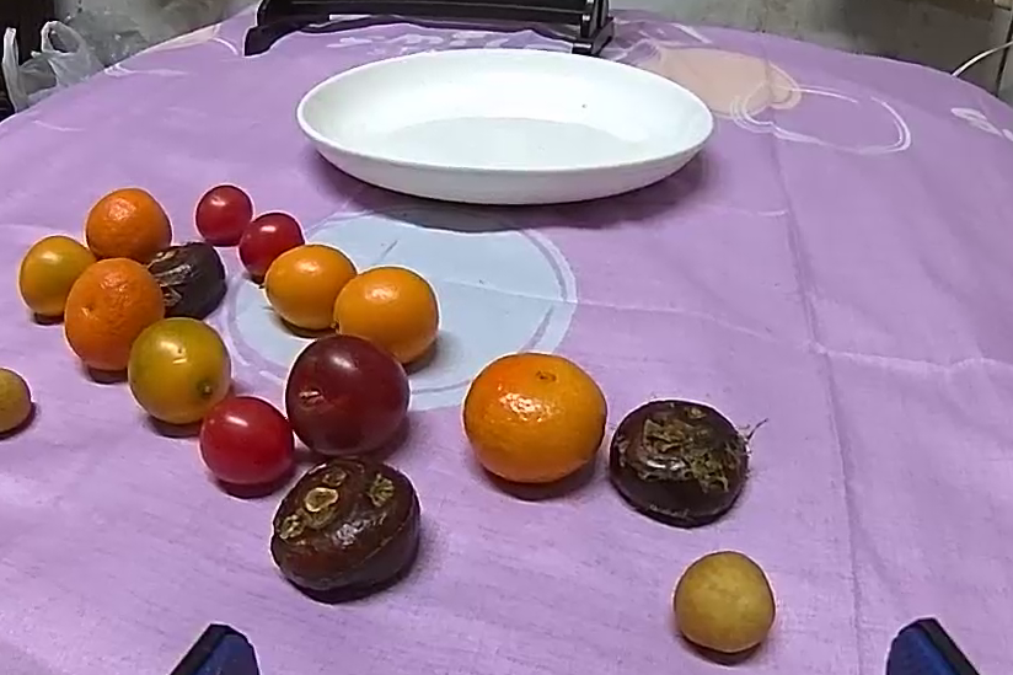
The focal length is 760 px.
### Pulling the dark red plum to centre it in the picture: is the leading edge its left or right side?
Right

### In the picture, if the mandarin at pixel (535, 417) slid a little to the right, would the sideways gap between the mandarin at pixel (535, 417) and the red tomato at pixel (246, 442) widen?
Yes

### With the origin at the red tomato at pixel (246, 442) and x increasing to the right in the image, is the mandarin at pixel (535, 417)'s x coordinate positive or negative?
Positive

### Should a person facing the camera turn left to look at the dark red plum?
No

